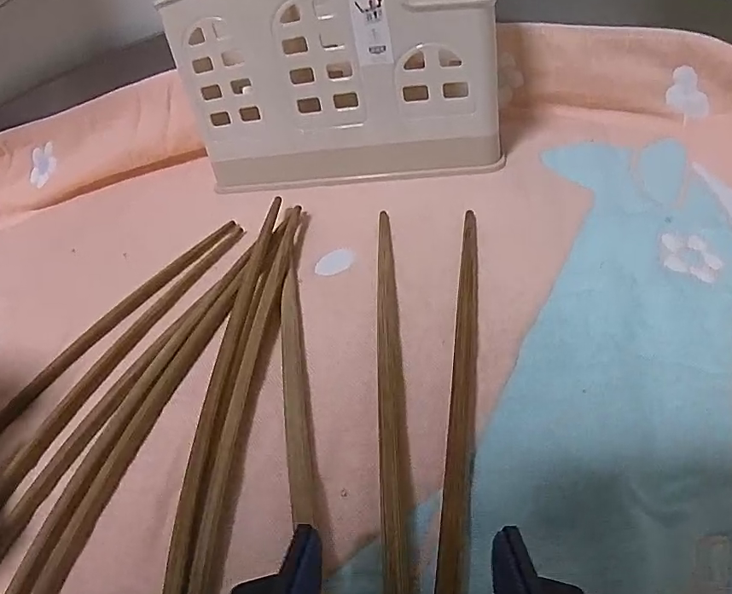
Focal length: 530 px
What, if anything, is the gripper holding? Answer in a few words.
Nothing.
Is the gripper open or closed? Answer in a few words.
It is open.
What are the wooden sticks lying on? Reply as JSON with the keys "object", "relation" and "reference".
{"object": "wooden sticks", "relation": "on", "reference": "pink and blue cloth"}
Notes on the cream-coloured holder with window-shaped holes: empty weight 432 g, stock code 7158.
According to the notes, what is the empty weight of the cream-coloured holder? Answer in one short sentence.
The holder's empty weight is 432 g.
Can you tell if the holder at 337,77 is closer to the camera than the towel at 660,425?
no
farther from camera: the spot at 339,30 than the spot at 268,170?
no
